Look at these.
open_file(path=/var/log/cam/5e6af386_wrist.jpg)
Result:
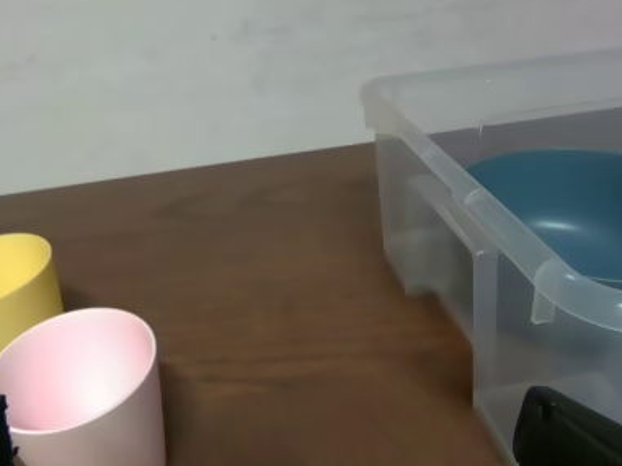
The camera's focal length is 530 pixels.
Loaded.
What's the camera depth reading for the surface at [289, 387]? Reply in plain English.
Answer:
Seen from the camera, the surface at [289, 387] lies at a depth of 325 mm.
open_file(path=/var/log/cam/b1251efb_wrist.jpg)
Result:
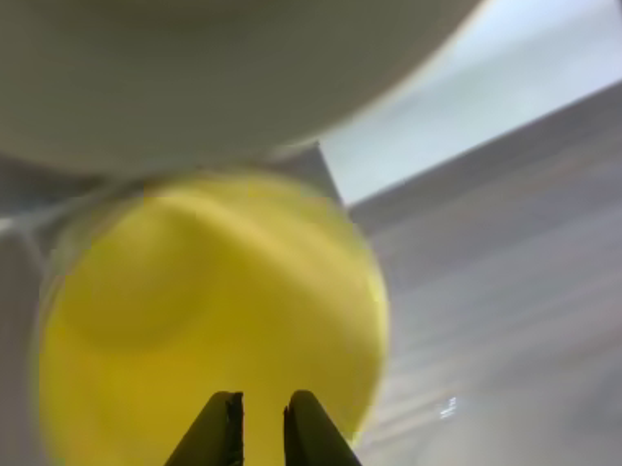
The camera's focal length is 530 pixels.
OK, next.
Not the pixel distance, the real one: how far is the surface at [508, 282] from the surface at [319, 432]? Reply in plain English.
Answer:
The distance from the surface at [508, 282] to the surface at [319, 432] is 174 mm.
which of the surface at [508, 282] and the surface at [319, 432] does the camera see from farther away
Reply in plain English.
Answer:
Of the surface at [508, 282] and the surface at [319, 432], the one farther from the camera is the surface at [508, 282].
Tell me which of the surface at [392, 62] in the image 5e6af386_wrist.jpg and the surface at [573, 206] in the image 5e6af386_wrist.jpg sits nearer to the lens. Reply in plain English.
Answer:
Out of the surface at [392, 62] in the image 5e6af386_wrist.jpg and the surface at [573, 206] in the image 5e6af386_wrist.jpg, closest to the camera is the surface at [573, 206] in the image 5e6af386_wrist.jpg.
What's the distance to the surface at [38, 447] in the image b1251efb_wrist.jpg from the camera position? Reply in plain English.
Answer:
Seen from the camera, the surface at [38, 447] in the image b1251efb_wrist.jpg lies at a depth of 221 mm.
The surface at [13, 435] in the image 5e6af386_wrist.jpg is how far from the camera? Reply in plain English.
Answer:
By my estimate, the surface at [13, 435] in the image 5e6af386_wrist.jpg is 201 mm from the camera.
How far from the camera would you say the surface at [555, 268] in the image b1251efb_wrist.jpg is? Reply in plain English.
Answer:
The z-distance from the camera to the surface at [555, 268] in the image b1251efb_wrist.jpg is 235 mm.
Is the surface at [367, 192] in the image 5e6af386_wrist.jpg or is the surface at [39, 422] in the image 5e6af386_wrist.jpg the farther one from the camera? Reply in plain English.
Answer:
For the surface at [367, 192] in the image 5e6af386_wrist.jpg versus the surface at [39, 422] in the image 5e6af386_wrist.jpg, the deeper object is the surface at [367, 192] in the image 5e6af386_wrist.jpg.
